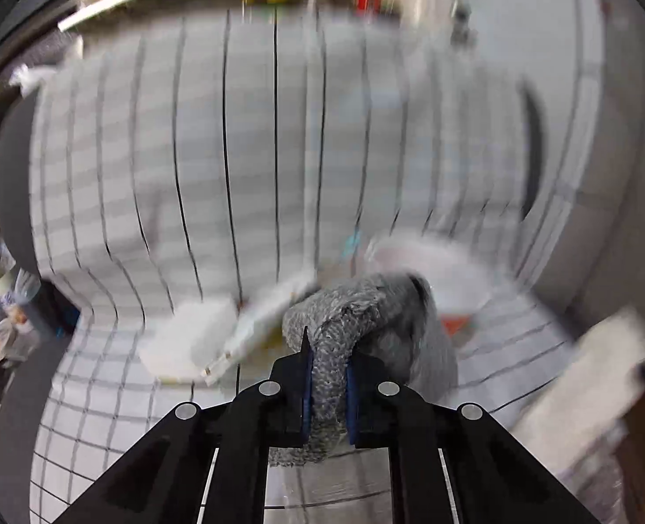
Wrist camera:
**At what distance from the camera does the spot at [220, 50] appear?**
18.4 cm

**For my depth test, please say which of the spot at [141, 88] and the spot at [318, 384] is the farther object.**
The spot at [141, 88]

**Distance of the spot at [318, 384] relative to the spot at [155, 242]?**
23.3 cm

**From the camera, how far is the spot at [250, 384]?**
23.2 cm

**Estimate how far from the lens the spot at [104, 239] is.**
21.4 cm

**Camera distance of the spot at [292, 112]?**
22.4 cm

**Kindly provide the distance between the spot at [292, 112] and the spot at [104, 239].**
22.6 cm

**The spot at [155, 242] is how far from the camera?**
23.6 cm

